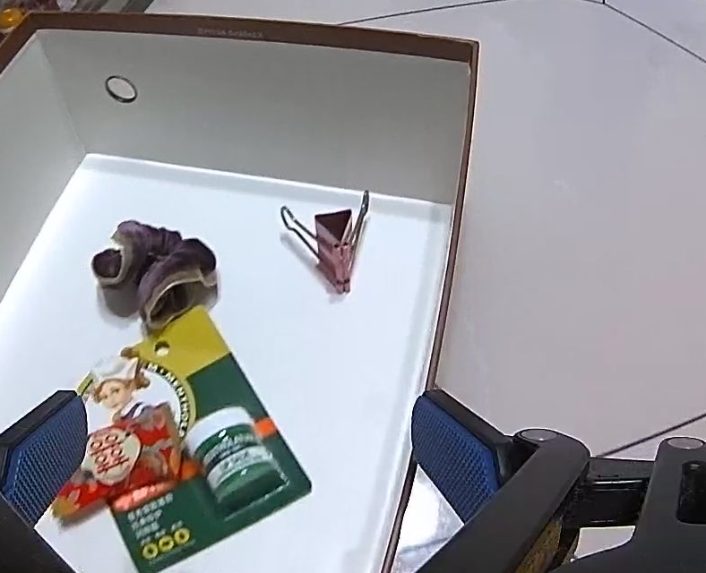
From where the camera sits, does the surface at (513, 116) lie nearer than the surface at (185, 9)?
Yes.
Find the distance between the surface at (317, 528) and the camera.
Around 0.288 meters.
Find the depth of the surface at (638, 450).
Around 0.307 meters.
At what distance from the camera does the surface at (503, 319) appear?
Around 0.348 meters.
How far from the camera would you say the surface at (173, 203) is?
Around 0.389 meters.
